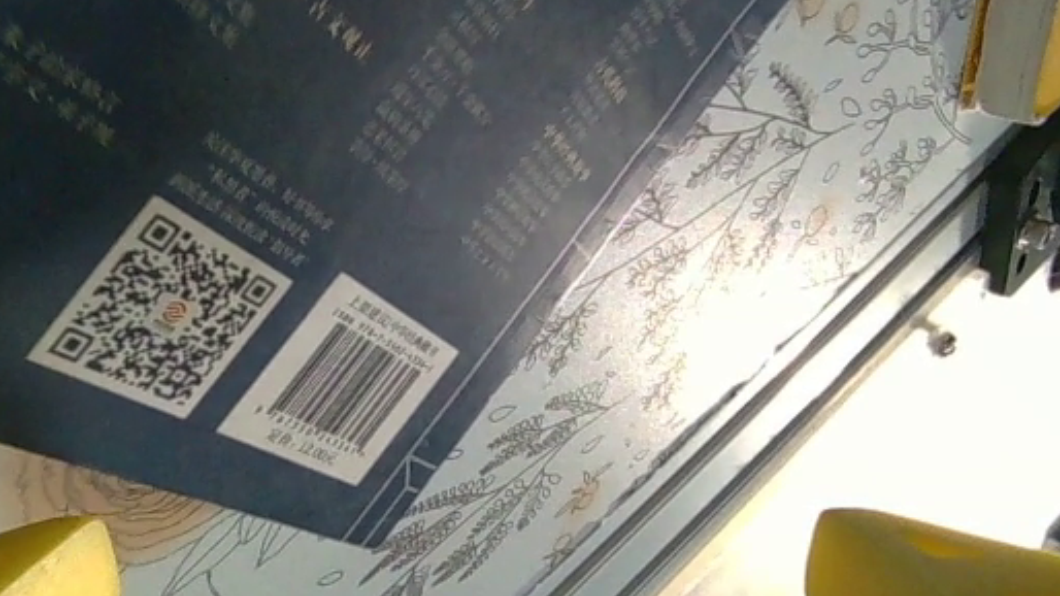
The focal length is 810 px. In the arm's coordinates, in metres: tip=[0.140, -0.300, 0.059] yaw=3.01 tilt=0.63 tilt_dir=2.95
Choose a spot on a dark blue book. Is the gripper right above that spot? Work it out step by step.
Dark blue book: at (225, 93)
Going straight down, the gripper lands at: (303, 383)
Error right in the image ≈ -0.006 m
Error up in the image ≈ 0.047 m
Image right, in the arm's axes = (cos(yaw), sin(yaw)) = (cos(3.01), sin(3.01)) = (-0.991, 0.131)
Image up, in the arm's axes = (-sin(yaw), cos(yaw)) = (-0.131, -0.991)
Move = error right × image right + error up × image up = -0.006 × (-0.991, 0.131) + 0.047 × (-0.131, -0.991) = (0.000, -0.047) m
Target = tip + move = (0.140, -0.300) + (0.000, -0.047) = (0.140, -0.347) m
Distance to move = √(0.000² + (-0.047)²) = 0.047 m
Lined up (within 0.02 m)? 0.047 ≥ 0.02, so no
